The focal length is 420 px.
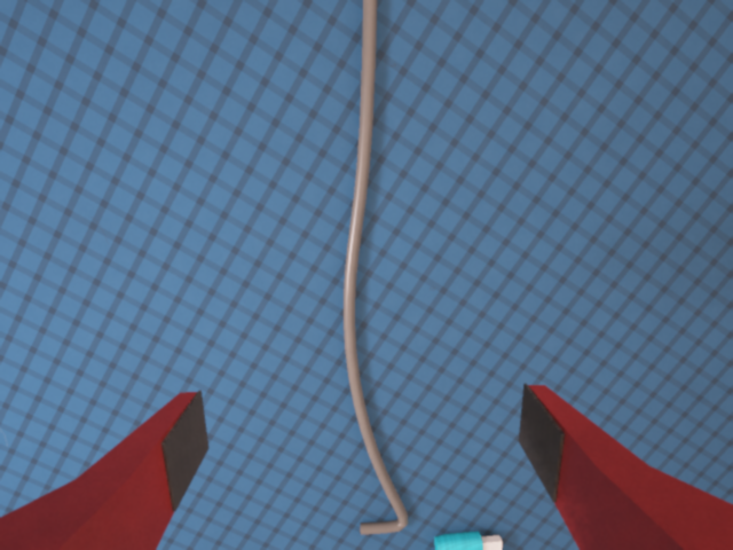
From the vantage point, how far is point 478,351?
23.0 centimetres

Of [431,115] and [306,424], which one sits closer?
[431,115]

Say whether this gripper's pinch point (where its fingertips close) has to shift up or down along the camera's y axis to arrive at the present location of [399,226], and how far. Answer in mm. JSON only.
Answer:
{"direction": "up", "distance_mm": 60}

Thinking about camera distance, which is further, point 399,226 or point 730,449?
point 730,449

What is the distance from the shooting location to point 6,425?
22.9 centimetres

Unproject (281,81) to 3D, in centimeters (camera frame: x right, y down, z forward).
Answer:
(-3.9, -8.9, 19.2)

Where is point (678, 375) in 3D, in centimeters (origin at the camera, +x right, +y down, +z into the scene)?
(18.0, 5.8, 23.9)

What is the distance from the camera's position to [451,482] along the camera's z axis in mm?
251

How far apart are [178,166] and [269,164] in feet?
0.143

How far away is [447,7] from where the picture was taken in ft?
0.613

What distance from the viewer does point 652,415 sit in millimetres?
245

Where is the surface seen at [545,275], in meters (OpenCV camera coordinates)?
(0.095, 0.000, 0.221)

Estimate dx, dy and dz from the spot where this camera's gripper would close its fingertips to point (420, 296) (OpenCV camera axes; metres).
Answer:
(0.030, -0.025, 0.115)

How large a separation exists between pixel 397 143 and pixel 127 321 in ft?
0.544

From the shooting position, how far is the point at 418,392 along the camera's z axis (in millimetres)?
235

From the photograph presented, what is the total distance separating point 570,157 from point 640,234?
57 millimetres

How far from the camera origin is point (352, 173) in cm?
20.3

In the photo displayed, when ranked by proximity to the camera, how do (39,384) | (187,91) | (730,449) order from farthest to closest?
(730,449) > (39,384) > (187,91)

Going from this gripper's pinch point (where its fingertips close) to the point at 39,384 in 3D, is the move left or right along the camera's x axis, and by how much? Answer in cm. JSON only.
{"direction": "left", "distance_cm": 17.5}

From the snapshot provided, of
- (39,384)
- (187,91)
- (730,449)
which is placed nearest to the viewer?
(187,91)

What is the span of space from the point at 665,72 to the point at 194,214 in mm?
237

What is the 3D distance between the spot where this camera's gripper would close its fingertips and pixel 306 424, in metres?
0.145

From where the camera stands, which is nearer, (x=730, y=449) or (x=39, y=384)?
(x=39, y=384)

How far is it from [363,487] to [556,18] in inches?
10.50

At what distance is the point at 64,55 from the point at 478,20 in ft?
0.611

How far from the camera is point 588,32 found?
0.192 m

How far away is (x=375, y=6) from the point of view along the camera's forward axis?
0.181m
